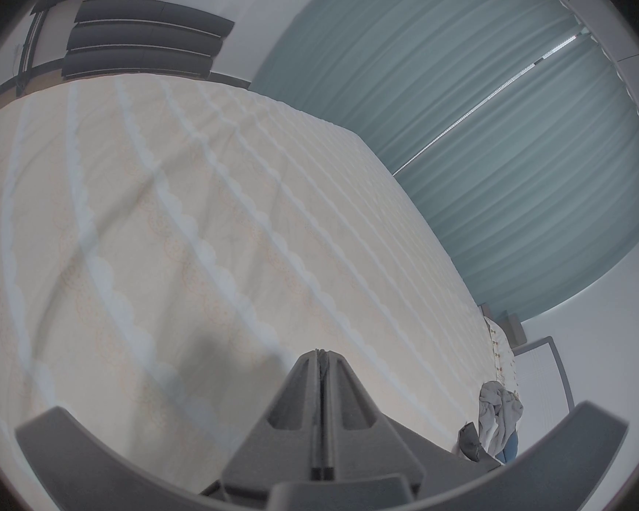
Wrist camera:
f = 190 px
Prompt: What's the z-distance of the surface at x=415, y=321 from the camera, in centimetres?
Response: 32.7 cm

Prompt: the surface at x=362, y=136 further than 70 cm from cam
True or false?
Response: True

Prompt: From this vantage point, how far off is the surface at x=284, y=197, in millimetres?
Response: 252 mm

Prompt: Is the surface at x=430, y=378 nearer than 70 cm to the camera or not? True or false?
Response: True

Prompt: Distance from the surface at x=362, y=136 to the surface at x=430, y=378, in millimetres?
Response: 1568 mm

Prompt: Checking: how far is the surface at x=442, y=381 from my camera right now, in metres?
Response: 0.296 m

